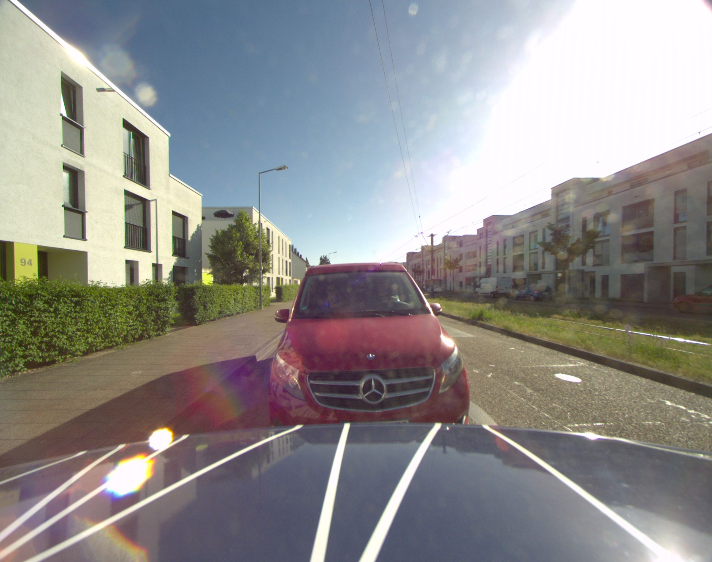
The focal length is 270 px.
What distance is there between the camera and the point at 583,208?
29.5 m

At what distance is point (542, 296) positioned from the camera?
2519 cm

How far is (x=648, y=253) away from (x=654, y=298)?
17.6 ft

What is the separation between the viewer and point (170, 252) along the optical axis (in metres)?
13.3

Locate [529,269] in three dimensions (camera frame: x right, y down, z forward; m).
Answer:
(23.52, -1.45, 37.62)

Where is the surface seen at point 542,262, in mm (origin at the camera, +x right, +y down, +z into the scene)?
(23652, -2355, 35290)

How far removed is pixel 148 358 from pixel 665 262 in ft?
110

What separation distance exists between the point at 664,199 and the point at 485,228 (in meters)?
26.6

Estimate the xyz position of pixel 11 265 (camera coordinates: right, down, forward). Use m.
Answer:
(-9.22, -0.41, 6.90)

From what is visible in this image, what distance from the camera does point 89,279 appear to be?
9.01m

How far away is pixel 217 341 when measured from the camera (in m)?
7.52

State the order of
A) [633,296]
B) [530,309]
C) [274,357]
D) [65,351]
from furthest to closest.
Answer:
[633,296], [530,309], [65,351], [274,357]

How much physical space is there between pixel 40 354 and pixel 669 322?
19.4m

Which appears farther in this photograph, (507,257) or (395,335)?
(507,257)

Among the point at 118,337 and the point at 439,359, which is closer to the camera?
the point at 439,359

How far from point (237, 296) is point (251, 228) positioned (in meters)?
6.21

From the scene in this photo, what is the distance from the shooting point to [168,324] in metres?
7.53

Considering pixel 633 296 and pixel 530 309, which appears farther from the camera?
pixel 633 296

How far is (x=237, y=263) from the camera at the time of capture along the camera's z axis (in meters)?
19.0

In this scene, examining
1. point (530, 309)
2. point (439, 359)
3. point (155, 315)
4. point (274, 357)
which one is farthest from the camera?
point (530, 309)

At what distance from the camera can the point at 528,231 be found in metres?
37.9

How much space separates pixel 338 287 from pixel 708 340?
11178 mm

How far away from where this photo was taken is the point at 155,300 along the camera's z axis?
713cm
